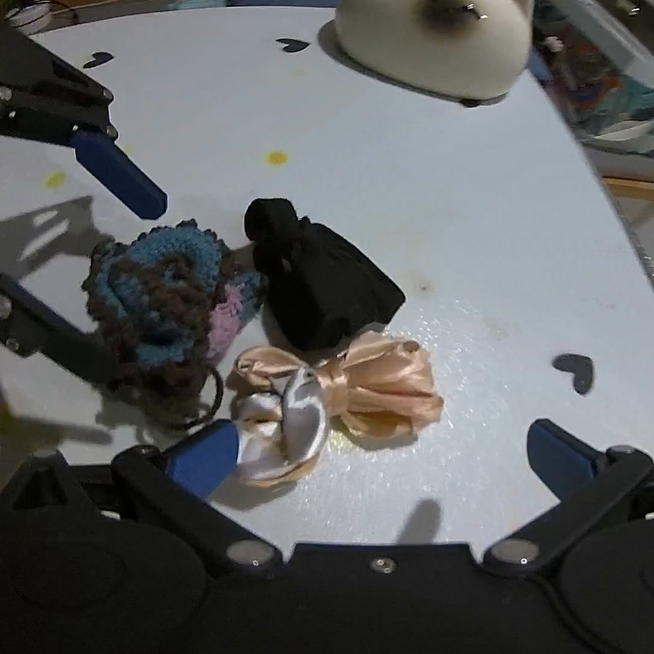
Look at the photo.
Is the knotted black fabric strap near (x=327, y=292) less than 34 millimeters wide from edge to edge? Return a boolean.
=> false
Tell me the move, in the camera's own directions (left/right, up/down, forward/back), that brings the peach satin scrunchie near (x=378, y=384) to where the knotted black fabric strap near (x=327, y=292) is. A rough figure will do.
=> 22 millimeters left, then 40 millimeters up, then 6 millimeters forward
